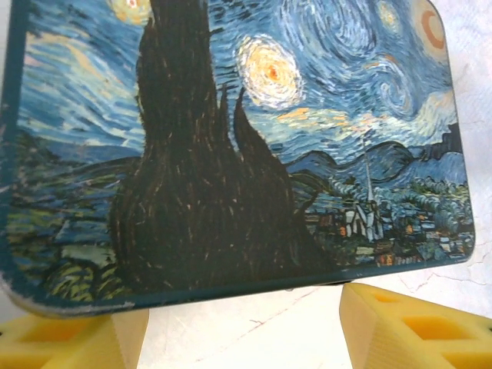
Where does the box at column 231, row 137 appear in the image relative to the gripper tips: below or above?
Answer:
above
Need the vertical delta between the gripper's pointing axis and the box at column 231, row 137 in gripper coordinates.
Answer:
up 5.0 centimeters
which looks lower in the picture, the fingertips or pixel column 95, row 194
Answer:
the fingertips
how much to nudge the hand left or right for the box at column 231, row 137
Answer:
left 0.3 centimeters
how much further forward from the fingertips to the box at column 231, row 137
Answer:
0.6 centimeters
